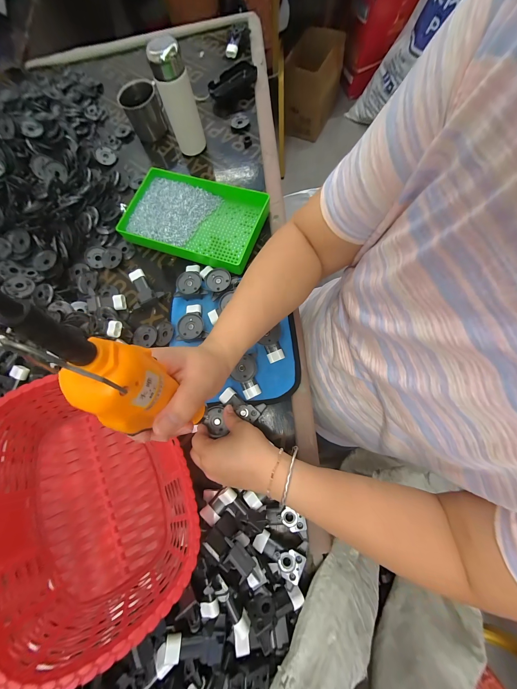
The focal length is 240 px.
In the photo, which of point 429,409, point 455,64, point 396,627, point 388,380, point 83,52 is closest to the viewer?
point 455,64

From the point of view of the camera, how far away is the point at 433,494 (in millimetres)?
259

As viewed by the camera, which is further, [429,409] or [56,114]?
[56,114]

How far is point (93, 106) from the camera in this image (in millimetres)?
570

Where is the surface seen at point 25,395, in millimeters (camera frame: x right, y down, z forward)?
(-278, 63, 274)

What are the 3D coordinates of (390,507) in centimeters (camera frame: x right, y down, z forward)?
(13.0, 16.3, 22.9)

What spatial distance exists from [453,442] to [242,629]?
295 mm

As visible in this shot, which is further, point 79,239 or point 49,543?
point 79,239

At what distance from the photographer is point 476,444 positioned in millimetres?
186

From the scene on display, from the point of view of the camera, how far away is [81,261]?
1.475ft

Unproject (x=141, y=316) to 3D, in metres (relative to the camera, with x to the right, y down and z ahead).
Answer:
(-0.216, -0.049, 0.431)

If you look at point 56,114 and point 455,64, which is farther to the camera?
point 56,114

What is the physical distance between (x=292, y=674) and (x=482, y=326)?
378mm

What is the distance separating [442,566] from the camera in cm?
20.4

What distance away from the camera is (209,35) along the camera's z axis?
24.98 inches

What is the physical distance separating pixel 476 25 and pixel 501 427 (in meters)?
0.252

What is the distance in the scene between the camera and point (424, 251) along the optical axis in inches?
7.47

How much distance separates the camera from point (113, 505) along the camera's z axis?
0.930 feet

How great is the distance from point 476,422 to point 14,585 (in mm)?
428

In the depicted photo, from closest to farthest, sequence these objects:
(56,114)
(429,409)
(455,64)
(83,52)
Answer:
(455,64) < (429,409) < (56,114) < (83,52)

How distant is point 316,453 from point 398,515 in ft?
0.373

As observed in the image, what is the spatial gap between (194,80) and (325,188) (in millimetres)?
612

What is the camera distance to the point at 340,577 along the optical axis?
0.932ft
